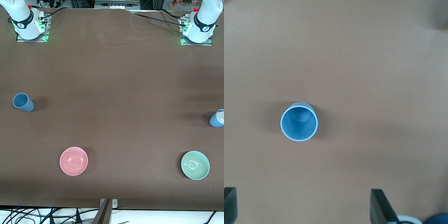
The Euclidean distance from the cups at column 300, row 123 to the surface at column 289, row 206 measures ten inches.
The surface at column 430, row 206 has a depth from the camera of twenty-six inches.
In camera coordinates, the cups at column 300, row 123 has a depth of twenty-three inches.
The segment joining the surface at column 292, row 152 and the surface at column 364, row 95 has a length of ten inches.
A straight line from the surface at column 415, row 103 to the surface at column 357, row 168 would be nine inches long.
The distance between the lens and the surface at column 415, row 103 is twenty-three inches.
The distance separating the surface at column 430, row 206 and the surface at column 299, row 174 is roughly fifteen inches.
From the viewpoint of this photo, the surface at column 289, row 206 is twenty-five inches away.
